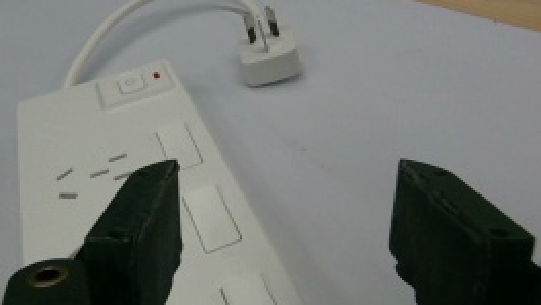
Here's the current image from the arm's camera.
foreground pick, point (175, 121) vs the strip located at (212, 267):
the strip located at (212, 267)
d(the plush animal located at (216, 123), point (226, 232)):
not in the image
